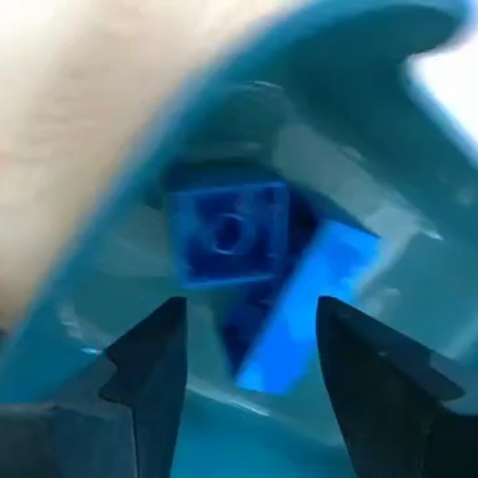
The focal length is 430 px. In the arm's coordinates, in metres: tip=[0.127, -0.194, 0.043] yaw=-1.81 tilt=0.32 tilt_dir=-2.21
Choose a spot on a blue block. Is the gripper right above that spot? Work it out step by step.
Blue block: pixel (226, 199)
Spot straight below the gripper: (205, 254)
Offset right in the picture ~ 0.007 m
Offset up in the picture ~ 0.018 m
Picture right, in the arm's axes = (cos(yaw), sin(yaw)) = (cos(-1.81), sin(-1.81)) = (-0.237, -0.972)
Picture up, in the arm's axes = (-sin(yaw), cos(yaw)) = (0.972, -0.237)
Move = offset right * picture right + offset up * picture up = 0.007 * (-0.237, -0.972) + 0.018 * (0.972, -0.237) = (0.016, -0.011) m
New position = tip + move = (0.127, -0.194) + (0.016, -0.011) = (0.143, -0.205) m
Distance to move = sqrt(0.016**2 + (-0.011)**2) = 0.019 m
Lined up (within 0.02 m)? 0.019 < 0.02, so yes
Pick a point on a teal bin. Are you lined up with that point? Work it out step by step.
Teal bin: pixel (315, 105)
Spot straight below the gripper: (205, 254)
Offset right in the picture ~ 0.043 m
Offset up in the picture ~ 0.042 m
Picture right, in the arm's axes = (cos(yaw), sin(yaw)) = (cos(-1.81), sin(-1.81)) = (-0.237, -0.972)
Picture up, in the arm's axes = (-sin(yaw), cos(yaw)) = (0.972, -0.237)
Move = offset right * picture right + offset up * picture up = 0.043 * (-0.237, -0.972) + 0.042 * (0.972, -0.237) = (0.031, -0.052) m
New position = tip + move = (0.127, -0.194) + (0.031, -0.052) = (0.158, -0.246) m
Distance to move = sqrt(0.031**2 + (-0.052)**2) = 0.061 m
Lined up (within 0.02 m)? 0.061 >= 0.02, so no
